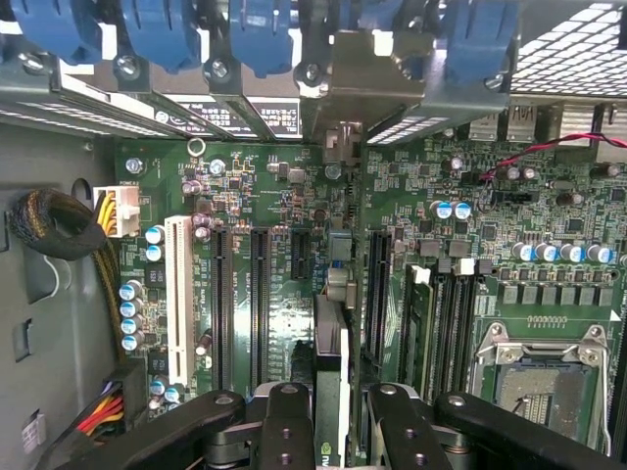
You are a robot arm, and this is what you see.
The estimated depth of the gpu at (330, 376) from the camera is 5.2 inches.
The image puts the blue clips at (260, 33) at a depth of 2.8 inches.
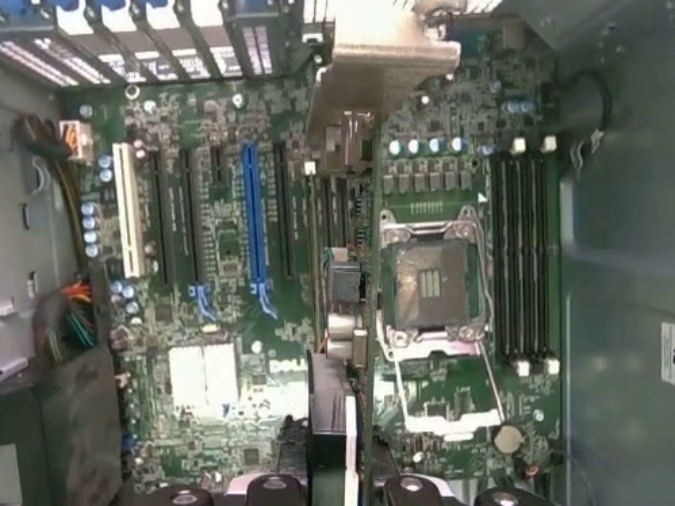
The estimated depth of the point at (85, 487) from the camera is 11.0 inches.
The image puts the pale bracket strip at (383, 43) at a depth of 3.9 inches.
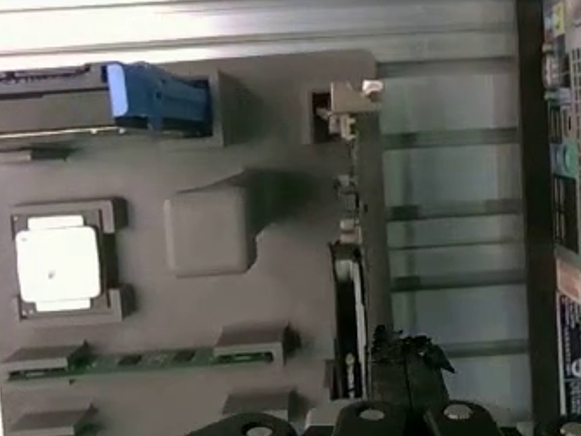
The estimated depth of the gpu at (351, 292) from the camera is 11.9 inches.
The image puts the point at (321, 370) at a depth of 15.3 inches.
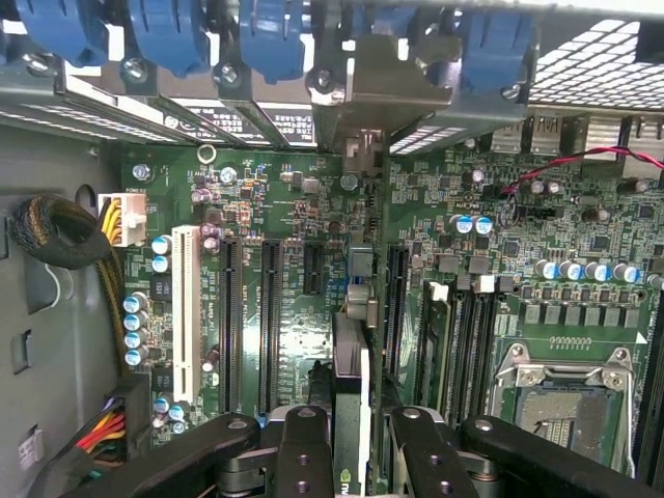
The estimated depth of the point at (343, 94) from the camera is 3.5 inches.
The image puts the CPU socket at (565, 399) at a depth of 8.5 inches.
